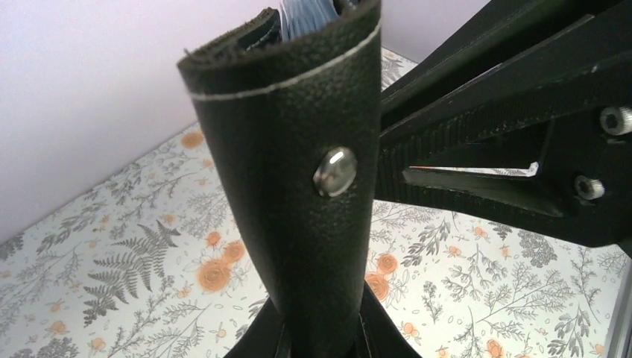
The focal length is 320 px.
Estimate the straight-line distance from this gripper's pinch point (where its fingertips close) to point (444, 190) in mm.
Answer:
49

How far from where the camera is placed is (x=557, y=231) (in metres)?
0.098

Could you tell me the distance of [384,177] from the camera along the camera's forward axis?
0.325ft

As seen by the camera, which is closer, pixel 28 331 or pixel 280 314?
pixel 280 314

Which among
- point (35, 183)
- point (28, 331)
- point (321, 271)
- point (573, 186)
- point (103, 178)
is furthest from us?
point (103, 178)

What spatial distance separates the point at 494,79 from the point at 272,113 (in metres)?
0.066

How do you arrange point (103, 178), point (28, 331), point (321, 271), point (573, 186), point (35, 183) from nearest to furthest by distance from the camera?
point (321, 271)
point (573, 186)
point (28, 331)
point (35, 183)
point (103, 178)

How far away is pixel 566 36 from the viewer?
72mm

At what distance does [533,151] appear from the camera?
108mm

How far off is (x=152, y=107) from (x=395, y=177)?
540 mm

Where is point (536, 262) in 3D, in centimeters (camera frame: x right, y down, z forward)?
(32.2, 12.3, 47.0)

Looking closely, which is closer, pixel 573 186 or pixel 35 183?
pixel 573 186

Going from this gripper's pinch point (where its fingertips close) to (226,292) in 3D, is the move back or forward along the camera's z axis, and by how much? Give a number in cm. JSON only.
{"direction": "forward", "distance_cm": 33.5}

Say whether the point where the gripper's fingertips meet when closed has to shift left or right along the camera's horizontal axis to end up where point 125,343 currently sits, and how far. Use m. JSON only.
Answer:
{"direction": "left", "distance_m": 0.236}

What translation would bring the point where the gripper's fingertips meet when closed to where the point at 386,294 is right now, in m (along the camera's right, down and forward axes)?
(0.092, 0.124, 0.340)

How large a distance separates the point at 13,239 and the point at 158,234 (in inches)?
8.15

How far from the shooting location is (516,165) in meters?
0.115

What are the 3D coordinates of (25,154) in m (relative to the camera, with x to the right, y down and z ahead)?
(-0.389, -0.032, 0.425)

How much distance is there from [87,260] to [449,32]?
822mm

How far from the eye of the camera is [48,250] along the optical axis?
0.456 meters

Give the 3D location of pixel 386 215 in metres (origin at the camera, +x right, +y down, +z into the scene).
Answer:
(0.109, 0.059, 0.508)

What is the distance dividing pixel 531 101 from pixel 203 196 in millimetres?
505

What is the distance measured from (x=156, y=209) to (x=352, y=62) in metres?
0.536

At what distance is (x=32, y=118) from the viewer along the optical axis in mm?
408

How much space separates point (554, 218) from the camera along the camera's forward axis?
95mm

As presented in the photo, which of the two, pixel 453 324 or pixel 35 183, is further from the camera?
pixel 35 183

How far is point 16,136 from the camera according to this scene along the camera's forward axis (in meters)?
0.405
